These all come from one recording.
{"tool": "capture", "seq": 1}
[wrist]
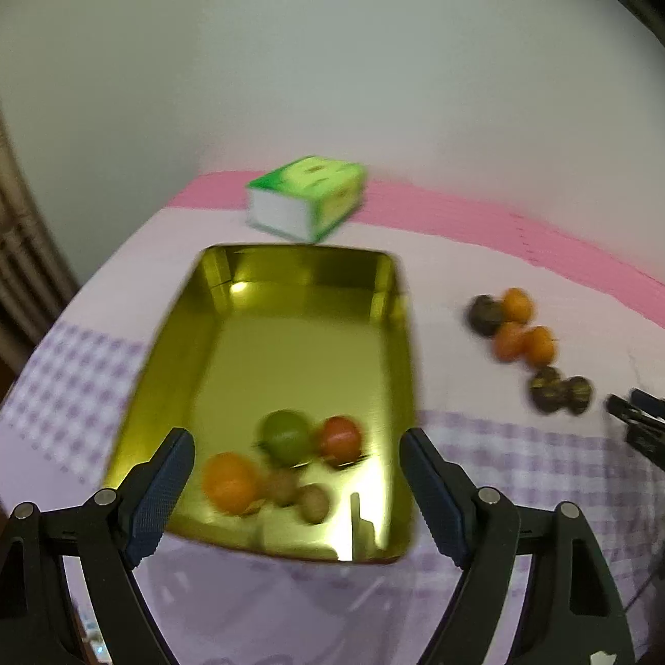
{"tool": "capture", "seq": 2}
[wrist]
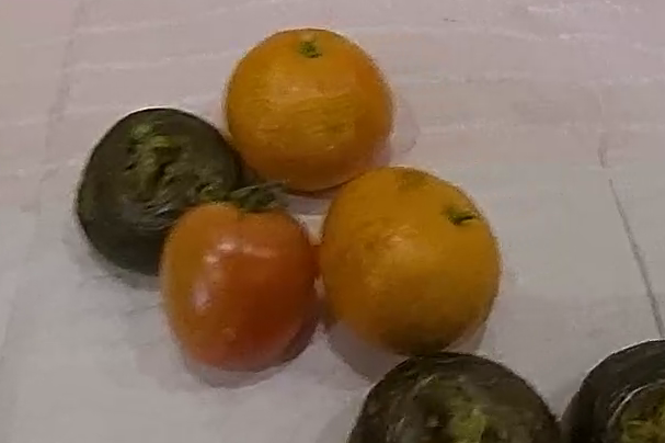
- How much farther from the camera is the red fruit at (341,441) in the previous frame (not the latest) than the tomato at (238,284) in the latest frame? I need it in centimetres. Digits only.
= 6
